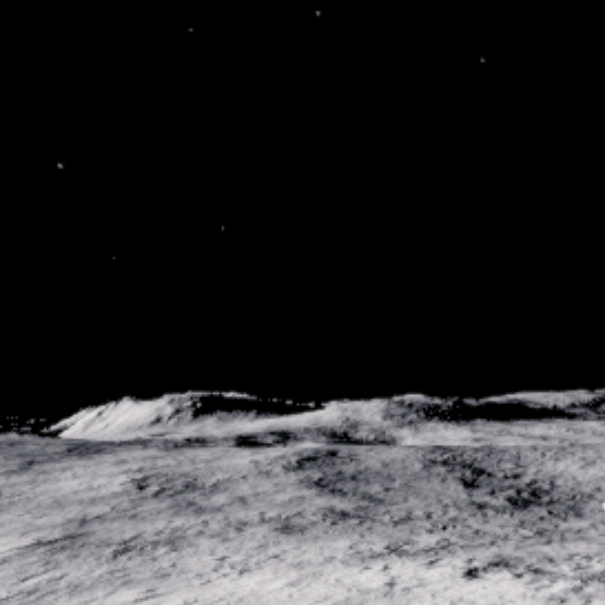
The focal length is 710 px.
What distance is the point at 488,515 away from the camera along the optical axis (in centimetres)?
5534

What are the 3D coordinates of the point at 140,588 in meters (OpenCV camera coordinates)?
(-7.43, 13.38, 30.24)

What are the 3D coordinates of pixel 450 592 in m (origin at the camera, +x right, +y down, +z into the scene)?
(4.44, 9.15, 21.85)

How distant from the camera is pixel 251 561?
120ft

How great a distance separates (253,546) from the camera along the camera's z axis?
1690 inches

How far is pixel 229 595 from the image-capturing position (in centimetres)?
2594

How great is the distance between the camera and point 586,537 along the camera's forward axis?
42705 mm

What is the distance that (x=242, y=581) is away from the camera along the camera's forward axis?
29496 millimetres

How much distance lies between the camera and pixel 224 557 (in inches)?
1533

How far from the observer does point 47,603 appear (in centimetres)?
2851

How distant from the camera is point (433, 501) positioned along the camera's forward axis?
204ft

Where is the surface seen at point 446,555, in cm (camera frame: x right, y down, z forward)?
(673, 1257, 3458)
